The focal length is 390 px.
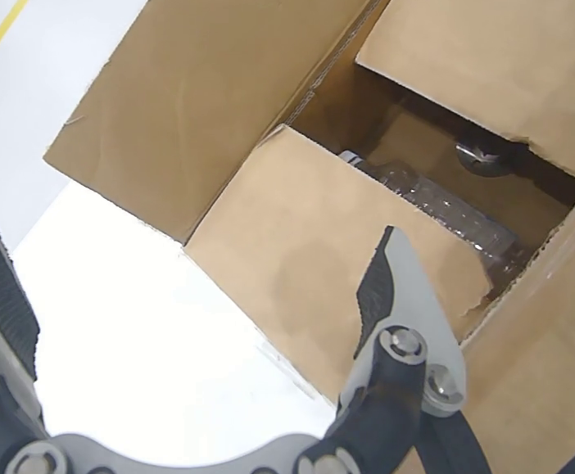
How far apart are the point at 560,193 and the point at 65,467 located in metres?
0.423

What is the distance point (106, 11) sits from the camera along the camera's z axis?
1.459 meters

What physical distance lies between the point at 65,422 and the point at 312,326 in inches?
14.52

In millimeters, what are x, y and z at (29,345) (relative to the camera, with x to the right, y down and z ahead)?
(-71, 31, 97)

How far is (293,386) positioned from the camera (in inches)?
15.37

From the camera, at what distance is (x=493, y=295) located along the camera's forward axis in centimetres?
24.8

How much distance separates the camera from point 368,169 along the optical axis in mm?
407

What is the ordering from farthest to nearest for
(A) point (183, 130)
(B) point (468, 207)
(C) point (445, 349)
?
1. (B) point (468, 207)
2. (A) point (183, 130)
3. (C) point (445, 349)

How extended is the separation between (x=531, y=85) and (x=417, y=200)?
13.3cm

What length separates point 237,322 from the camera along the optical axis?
411 mm

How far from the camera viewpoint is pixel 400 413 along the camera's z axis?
8.1 cm

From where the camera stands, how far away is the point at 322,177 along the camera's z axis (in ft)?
0.968

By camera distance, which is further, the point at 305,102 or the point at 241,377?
the point at 241,377

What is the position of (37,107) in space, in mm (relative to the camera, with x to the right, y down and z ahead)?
(-1071, -564, 1474)

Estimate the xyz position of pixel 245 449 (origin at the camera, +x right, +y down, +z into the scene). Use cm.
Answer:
(-4.0, 20.8, 39.1)

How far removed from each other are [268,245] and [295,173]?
2.24 inches

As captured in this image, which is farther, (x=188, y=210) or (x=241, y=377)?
(x=241, y=377)

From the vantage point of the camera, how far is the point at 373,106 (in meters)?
0.399

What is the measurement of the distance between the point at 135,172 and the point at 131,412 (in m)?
0.303

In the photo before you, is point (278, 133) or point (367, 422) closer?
point (367, 422)

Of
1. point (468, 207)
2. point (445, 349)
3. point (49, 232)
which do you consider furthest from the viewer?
point (49, 232)

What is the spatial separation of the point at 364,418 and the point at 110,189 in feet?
0.765

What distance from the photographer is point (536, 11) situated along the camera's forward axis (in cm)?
27.6
